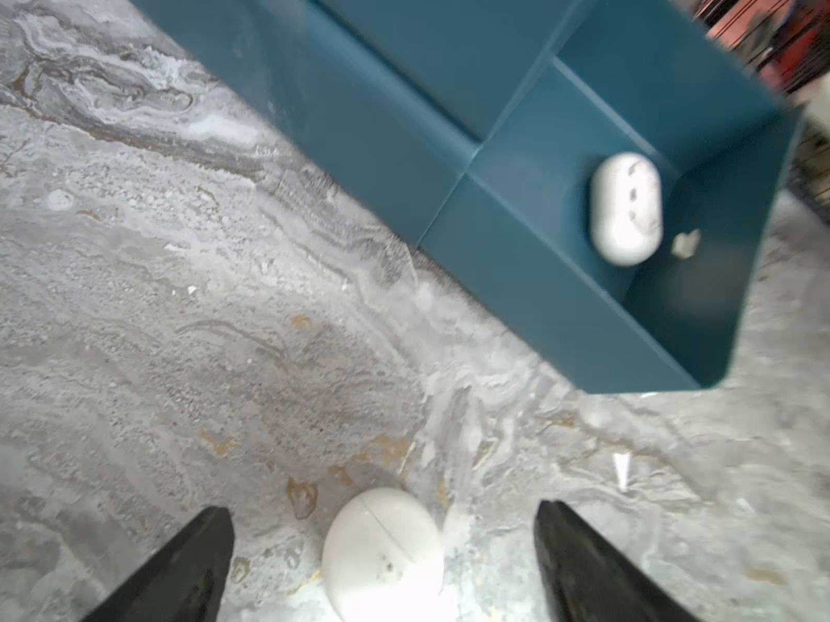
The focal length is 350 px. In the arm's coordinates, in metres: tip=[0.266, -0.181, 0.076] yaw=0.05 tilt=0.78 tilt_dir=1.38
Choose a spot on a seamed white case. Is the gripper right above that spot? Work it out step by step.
Seamed white case: pixel (383, 550)
Spot straight below the gripper: (351, 480)
Offset right in the picture ≈ 0.010 m
Offset up in the picture ≈ -0.022 m
Picture right, in the arm's axes = (cos(yaw), sin(yaw)) = (cos(0.05), sin(0.05)) = (0.999, 0.050)
Picture up, in the arm's axes = (-sin(yaw), cos(yaw)) = (-0.050, 0.999)
Move = offset right * picture right + offset up * picture up = 0.010 * (0.999, 0.050) + (-0.022) * (-0.050, 0.999) = (0.011, -0.021) m
Target = tip + move = (0.266, -0.181) + (0.011, -0.021) = (0.277, -0.202) m
Length of the move = sqrt(0.011^2 + (-0.021)^2) = 0.024 m
Lined up (within 0.02 m)? 0.024 >= 0.02, so no
